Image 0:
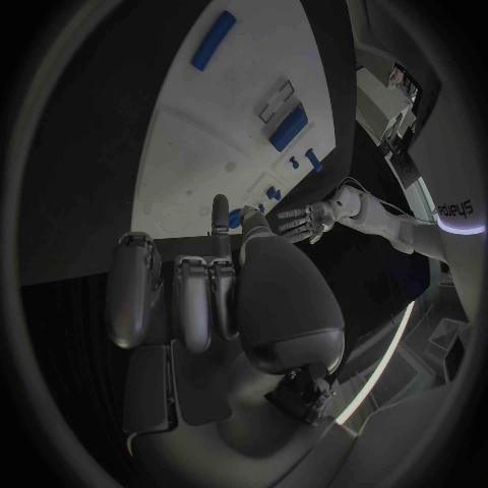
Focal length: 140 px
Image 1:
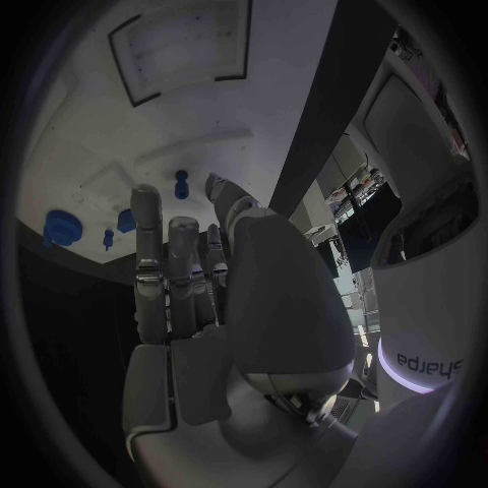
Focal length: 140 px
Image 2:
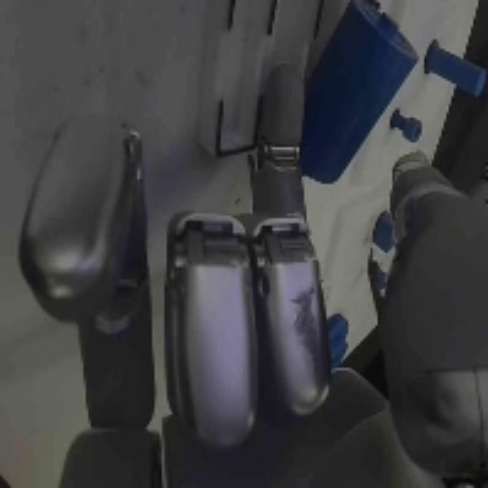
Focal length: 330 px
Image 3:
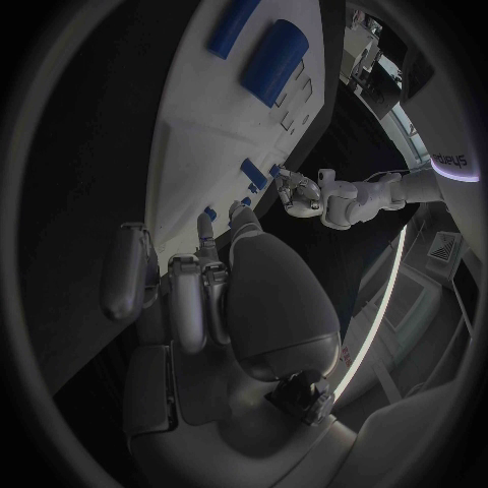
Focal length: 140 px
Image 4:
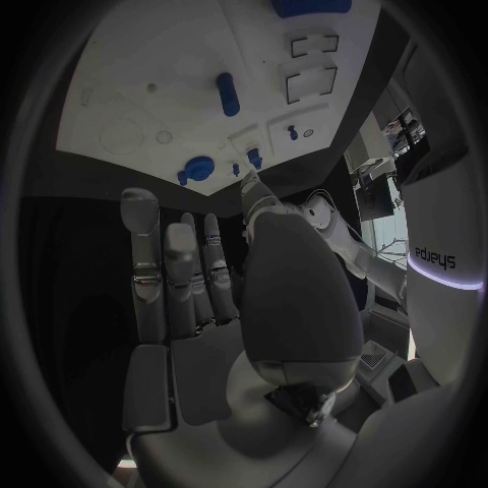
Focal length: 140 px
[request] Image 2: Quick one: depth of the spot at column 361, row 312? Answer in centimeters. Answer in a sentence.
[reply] In camera coordinates, the spot at column 361, row 312 has a depth of 34.4 cm.
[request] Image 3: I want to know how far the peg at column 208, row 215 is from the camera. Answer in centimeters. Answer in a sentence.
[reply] The distance from the camera to the peg at column 208, row 215 is 15.2 cm.
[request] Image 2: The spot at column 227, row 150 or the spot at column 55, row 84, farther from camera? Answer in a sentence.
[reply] Between the spot at column 55, row 84 and the spot at column 227, row 150, the one that lies farther from the camera is the spot at column 227, row 150.
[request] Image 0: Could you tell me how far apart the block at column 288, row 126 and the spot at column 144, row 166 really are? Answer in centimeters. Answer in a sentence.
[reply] Going straight from the block at column 288, row 126 to the spot at column 144, row 166 covers 19.4 cm.
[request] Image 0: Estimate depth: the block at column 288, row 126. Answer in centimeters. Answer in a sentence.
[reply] Measured from the camera, the block at column 288, row 126 is 16.3 cm away.
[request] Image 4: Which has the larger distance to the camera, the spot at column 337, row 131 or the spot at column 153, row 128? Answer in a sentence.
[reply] When the spot at column 337, row 131 and the spot at column 153, row 128 are compared by camera distance, the farther is the spot at column 337, row 131.
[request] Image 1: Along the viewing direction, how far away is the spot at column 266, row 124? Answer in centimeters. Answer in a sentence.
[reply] The distance between the camera and the spot at column 266, row 124 comes out to 10.6 cm.
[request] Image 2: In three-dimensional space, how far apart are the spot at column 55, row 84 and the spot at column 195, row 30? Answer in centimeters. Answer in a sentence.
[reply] The real-world distance between the spot at column 55, row 84 and the spot at column 195, row 30 is approximately 4.8 cm.
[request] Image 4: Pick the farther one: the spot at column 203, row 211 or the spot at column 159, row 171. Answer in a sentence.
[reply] Comparing how far the spot at column 203, row 211 and the spot at column 159, row 171 are from the camera, the farther is the spot at column 203, row 211.
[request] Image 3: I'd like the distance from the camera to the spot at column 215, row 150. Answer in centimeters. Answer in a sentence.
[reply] The distance from the camera to the spot at column 215, row 150 is 11.2 cm.
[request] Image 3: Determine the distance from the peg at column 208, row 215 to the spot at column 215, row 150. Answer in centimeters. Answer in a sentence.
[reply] Going straight from the peg at column 208, row 215 to the spot at column 215, row 150 covers 6.0 cm.
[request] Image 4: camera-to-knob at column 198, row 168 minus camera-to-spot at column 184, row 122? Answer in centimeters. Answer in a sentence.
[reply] Relative to the camera, the knob at column 198, row 168 is deeper than the spot at column 184, row 122 by 9.8 cm.
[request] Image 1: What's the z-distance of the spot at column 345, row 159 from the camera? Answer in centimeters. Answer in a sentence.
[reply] The spot at column 345, row 159 appears at a camera distance of 72.0 cm.
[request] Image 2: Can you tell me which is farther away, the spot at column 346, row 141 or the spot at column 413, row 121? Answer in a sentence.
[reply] Of the spot at column 346, row 141 and the spot at column 413, row 121, the one with the larger depth is the spot at column 413, row 121.
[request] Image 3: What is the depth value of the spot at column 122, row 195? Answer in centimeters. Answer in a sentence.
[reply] The spot at column 122, row 195 appears at a camera distance of 8.0 cm.
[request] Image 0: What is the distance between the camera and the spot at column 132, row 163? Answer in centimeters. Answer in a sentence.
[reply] The spot at column 132, row 163 appears at a camera distance of 12.7 cm.
